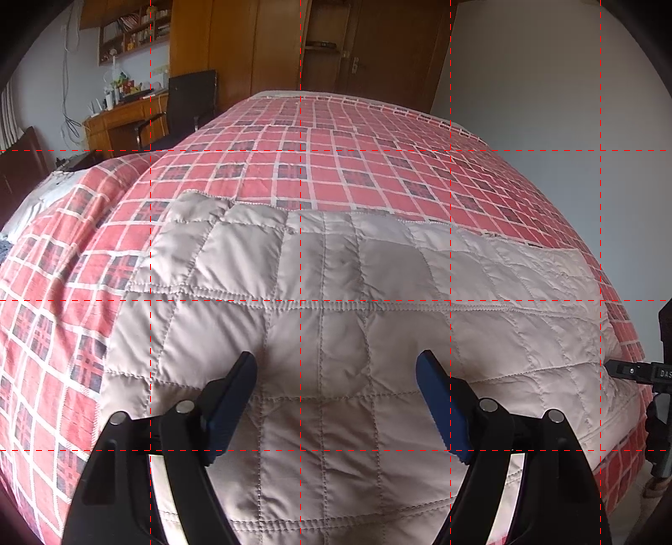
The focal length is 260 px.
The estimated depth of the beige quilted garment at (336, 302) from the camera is 6 inches.
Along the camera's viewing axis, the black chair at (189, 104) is 57 inches out.
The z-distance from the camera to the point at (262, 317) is 5 inches.
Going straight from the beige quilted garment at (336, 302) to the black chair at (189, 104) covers 90 inches.
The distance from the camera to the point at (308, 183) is 13 inches.
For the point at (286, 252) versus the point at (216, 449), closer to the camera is the point at (216, 449).
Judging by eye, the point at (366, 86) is 84 inches from the camera.
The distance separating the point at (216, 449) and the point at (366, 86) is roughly 118 inches.
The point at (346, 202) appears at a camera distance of 12 inches.
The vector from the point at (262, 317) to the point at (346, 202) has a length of 9 inches.
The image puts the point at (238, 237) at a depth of 6 inches.
